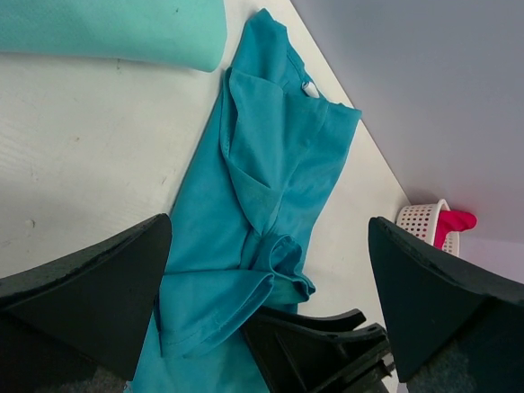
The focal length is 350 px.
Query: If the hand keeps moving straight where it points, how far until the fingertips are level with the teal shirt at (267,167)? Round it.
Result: 12cm from the fingertips.
